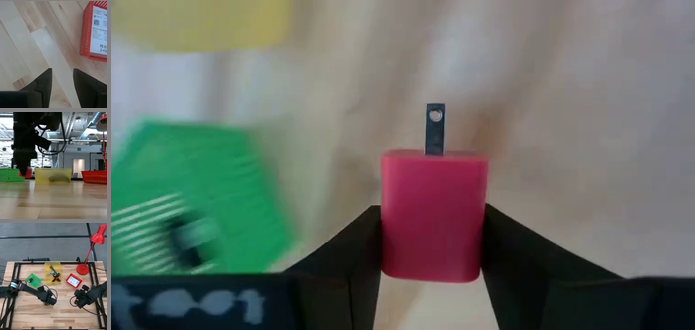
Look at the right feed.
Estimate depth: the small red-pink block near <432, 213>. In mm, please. approximately 89 mm
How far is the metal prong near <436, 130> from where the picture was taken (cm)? approximately 9.7 cm
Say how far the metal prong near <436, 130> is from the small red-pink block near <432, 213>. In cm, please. approximately 2.7 cm
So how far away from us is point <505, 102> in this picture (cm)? approximately 12.6 cm
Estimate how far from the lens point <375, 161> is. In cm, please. approximately 16.2 cm
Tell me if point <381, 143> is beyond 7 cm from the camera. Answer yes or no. yes
